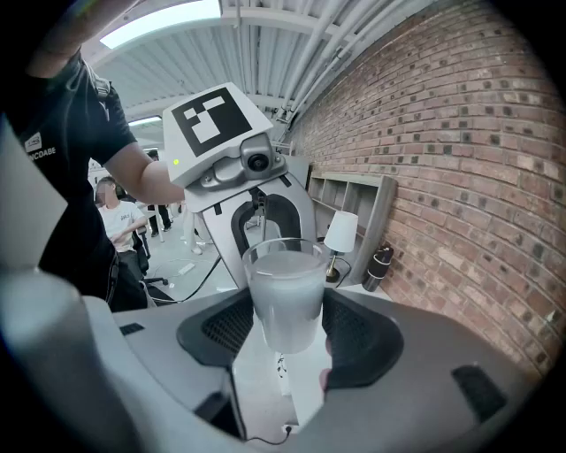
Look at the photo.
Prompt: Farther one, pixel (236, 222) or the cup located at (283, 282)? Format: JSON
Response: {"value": "pixel (236, 222)"}

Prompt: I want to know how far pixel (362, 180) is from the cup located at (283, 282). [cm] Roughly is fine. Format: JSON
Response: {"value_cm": 80}

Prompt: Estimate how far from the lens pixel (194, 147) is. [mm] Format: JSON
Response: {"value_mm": 82}

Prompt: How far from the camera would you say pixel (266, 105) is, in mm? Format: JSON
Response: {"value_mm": 2356}

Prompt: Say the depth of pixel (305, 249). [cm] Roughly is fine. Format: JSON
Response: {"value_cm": 10}

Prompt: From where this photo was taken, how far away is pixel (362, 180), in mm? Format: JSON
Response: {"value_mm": 681}

